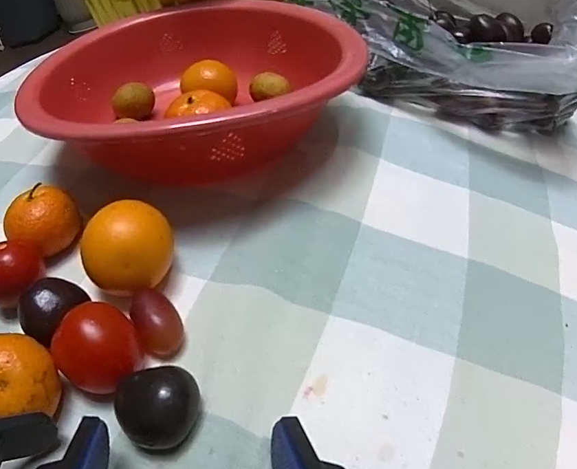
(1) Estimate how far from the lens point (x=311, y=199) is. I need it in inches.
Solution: about 8.2 in
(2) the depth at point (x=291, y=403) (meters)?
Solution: about 0.136 m
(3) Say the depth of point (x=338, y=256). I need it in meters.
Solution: about 0.182 m
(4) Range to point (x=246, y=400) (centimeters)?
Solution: about 13.6 cm
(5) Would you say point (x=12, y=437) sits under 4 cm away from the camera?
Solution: nope
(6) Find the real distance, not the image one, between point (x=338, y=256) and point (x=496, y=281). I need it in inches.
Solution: about 3.0 in
